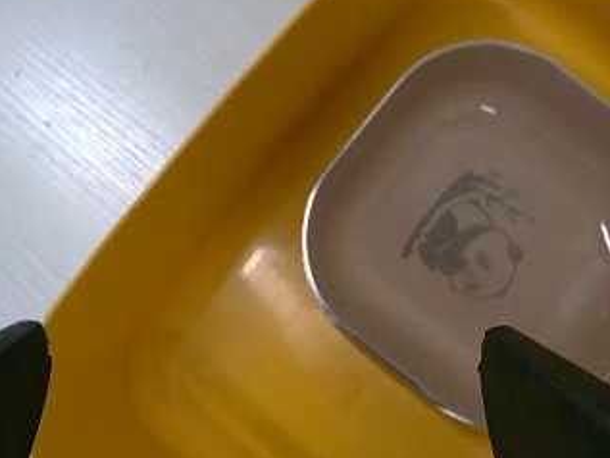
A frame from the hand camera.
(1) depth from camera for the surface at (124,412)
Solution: 32.6 cm.
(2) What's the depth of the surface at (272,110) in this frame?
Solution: 30.0 cm.
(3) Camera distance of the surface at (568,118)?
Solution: 33.0 cm.
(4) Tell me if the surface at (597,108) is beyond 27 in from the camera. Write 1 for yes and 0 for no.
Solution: 0
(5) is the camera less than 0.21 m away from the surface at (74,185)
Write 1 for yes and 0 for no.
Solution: 0
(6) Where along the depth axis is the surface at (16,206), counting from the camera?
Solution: 36.1 cm.
